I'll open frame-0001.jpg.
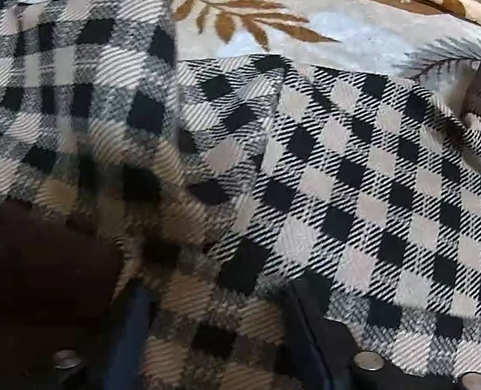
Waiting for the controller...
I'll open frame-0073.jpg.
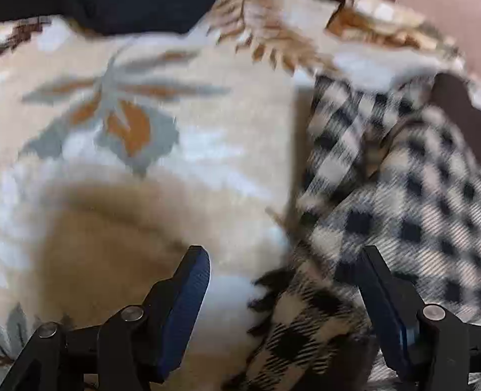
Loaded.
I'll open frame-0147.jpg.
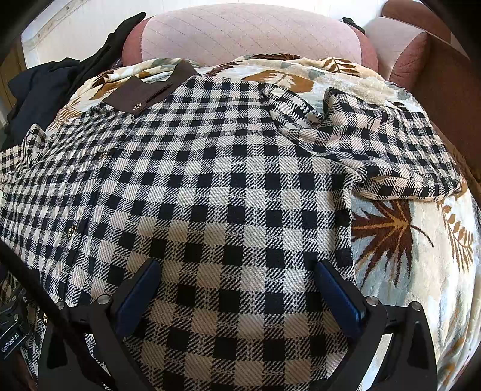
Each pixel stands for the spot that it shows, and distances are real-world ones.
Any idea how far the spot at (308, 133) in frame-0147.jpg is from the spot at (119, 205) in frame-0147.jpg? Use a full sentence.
As the crow flies, the spot at (308, 133) in frame-0147.jpg to the spot at (119, 205) in frame-0147.jpg is 176 mm.

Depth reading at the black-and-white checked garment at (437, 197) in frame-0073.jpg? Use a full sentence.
The photo places the black-and-white checked garment at (437, 197) in frame-0073.jpg at a depth of 170 mm.

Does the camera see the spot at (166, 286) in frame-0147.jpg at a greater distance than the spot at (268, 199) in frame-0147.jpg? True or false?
false

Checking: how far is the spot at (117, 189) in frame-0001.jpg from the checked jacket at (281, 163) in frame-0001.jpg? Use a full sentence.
Going straight from the spot at (117, 189) in frame-0001.jpg to the checked jacket at (281, 163) in frame-0001.jpg covers 66 mm.

